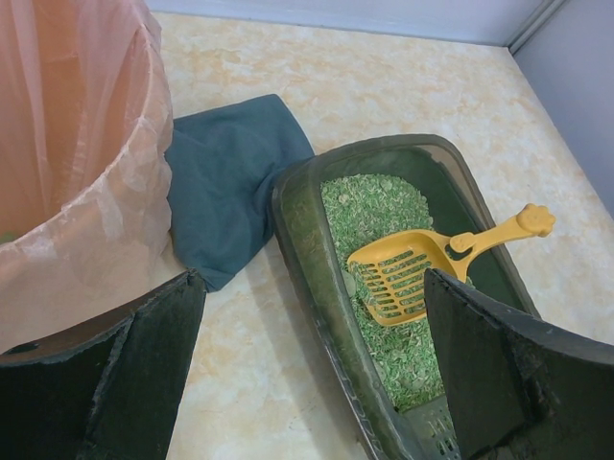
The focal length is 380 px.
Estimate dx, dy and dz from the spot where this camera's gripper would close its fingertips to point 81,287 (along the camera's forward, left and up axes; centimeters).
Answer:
(1.5, 10.3, -0.6)

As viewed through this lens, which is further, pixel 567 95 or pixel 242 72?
pixel 567 95

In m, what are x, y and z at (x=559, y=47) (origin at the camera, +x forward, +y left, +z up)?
(0.779, -0.521, 0.385)

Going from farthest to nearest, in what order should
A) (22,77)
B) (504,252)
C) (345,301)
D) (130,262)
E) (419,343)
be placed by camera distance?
(504,252) → (419,343) → (345,301) → (22,77) → (130,262)

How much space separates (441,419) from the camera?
337 millimetres

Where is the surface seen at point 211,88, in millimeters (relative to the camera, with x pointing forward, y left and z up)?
(511, 137, 195)

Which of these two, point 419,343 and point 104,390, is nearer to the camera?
point 104,390

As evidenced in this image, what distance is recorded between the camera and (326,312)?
0.343m

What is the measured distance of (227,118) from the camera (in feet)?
1.486

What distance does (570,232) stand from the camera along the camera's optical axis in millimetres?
630

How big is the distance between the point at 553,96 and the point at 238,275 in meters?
0.785

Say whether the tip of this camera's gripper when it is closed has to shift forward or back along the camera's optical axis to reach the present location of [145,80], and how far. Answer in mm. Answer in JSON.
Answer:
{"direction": "forward", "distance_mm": 42}

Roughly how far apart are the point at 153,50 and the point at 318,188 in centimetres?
20.3

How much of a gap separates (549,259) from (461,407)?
57.7 cm

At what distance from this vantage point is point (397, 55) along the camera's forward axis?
68.6 cm

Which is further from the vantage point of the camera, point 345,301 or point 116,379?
point 345,301

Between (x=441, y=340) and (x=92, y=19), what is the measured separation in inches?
9.90

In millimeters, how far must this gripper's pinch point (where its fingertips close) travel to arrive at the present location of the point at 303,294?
215

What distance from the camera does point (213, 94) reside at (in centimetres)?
50.8

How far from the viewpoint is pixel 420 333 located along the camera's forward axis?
39.9 cm

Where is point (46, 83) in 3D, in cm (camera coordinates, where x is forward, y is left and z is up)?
(25.6, 18.3, 10.1)

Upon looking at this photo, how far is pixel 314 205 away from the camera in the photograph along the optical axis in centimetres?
36.3

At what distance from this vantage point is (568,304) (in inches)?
21.89

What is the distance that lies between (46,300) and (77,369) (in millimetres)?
108

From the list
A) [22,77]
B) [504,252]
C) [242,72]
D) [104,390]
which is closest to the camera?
[104,390]

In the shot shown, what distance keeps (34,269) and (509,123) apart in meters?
0.779

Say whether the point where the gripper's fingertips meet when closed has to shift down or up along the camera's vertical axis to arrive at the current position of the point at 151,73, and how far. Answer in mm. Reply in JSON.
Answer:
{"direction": "up", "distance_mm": 98}
